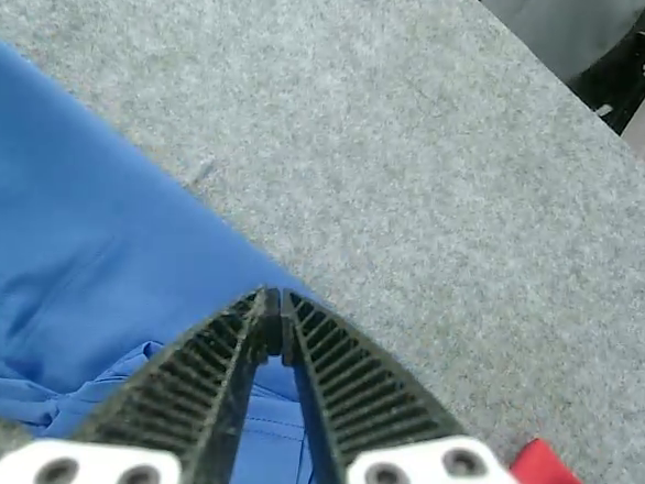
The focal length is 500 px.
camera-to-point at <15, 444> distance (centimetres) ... 23
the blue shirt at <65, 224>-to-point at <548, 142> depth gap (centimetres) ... 8
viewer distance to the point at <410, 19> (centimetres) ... 31
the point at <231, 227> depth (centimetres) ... 27
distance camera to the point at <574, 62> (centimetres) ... 105
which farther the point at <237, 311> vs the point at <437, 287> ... point at <437, 287>
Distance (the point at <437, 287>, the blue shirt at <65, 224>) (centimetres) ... 20
